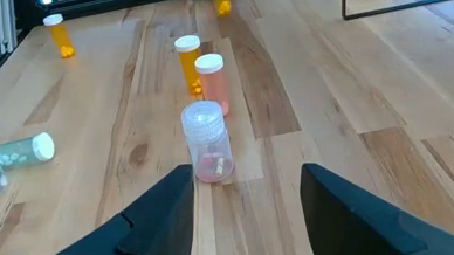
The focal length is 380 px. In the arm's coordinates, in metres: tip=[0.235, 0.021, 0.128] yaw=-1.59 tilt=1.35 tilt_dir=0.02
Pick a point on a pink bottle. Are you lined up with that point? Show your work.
Pink bottle: pixel (208, 64)
Spot straight below the gripper: below the picture
Offset right in the picture ≈ -0.033 m
Offset up in the picture ≈ 0.233 m
Picture right, in the arm's axes = (cos(yaw), sin(yaw)) = (cos(-1.59), sin(-1.59)) = (-0.019, -1.000)
Picture up, in the arm's axes = (-sin(yaw), cos(yaw)) = (1.000, -0.019)
Move = offset right · picture right + offset up · picture up = -0.033 · (-0.019, -1.000) + 0.233 · (1.000, -0.019) = (0.234, 0.029) m
Target = tip + move = (0.235, 0.021) + (0.234, 0.029) = (0.469, 0.050) m
Length of the move = √(0.234² + 0.029²) = 0.236 m
Lined up (within 0.02 m)? 0.236 ≥ 0.02, so no
